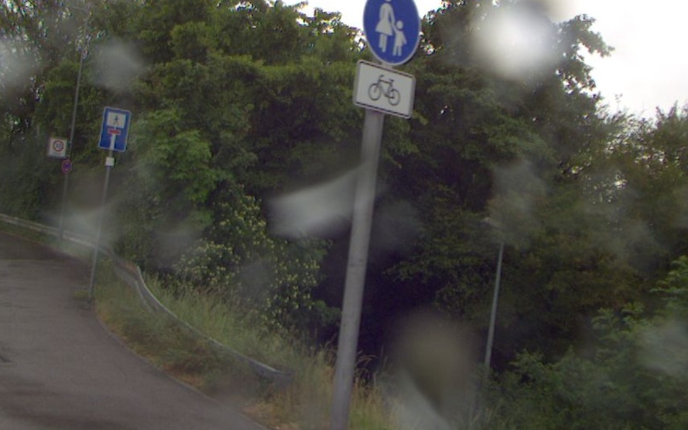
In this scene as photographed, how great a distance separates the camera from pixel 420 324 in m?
23.9

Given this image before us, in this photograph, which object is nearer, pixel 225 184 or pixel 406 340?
pixel 225 184

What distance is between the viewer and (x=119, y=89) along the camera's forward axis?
61.8 feet

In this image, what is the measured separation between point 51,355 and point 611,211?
11.5m

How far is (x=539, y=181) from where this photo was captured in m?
18.7

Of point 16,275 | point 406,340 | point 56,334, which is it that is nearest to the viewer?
point 56,334

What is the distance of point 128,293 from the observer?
11.0 metres

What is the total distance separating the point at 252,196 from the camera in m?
16.9

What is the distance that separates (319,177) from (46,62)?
24.5 meters

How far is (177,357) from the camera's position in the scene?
8.43 metres

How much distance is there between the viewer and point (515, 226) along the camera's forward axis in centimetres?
1631

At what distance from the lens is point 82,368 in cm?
814

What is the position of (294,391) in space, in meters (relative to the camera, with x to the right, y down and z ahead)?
(-0.44, 1.51, 7.56)

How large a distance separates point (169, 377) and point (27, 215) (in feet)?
101

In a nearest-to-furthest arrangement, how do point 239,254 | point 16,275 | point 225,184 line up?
point 225,184
point 239,254
point 16,275

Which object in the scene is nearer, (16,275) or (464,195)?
(16,275)

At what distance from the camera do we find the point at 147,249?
14.2m

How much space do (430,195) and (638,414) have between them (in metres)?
7.65

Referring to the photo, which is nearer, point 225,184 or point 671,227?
point 225,184

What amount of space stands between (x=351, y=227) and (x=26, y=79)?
2153 cm

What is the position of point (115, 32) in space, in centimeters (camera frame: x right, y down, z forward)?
(-536, -411, 1993)

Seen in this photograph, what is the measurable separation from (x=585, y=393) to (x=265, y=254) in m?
5.76

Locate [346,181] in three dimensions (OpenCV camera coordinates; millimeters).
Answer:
(28, -742, 20002)
